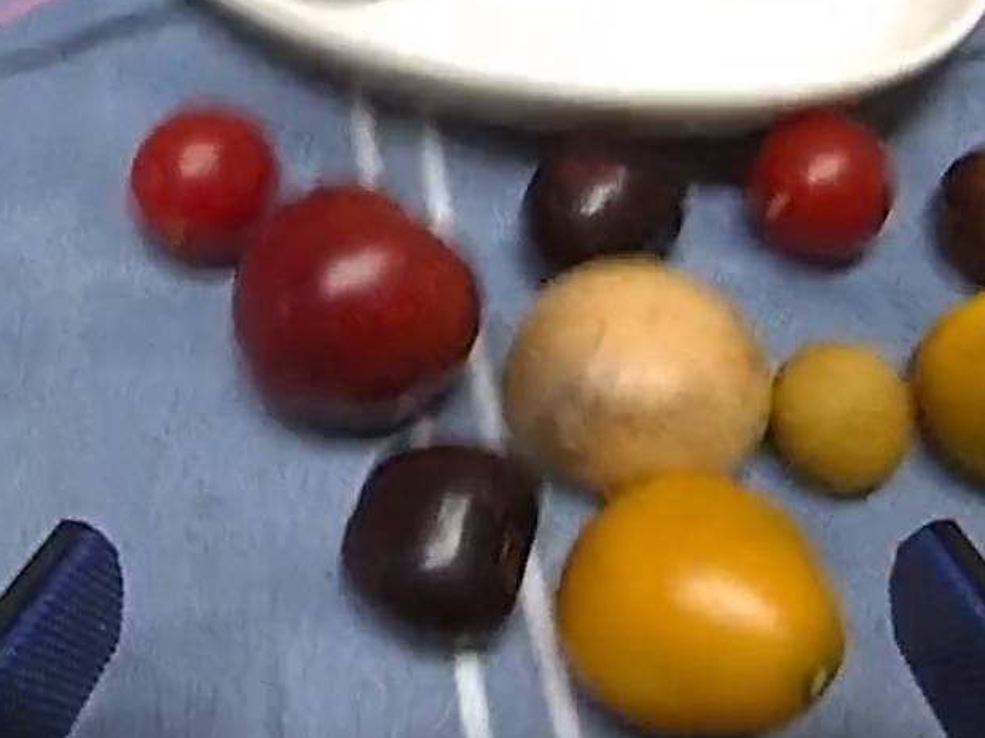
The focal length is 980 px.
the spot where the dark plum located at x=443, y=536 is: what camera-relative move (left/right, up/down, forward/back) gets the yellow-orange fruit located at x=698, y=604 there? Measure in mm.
Left: 34 millimetres, up: 5 millimetres, forward: 15 millimetres
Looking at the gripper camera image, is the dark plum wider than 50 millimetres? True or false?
False
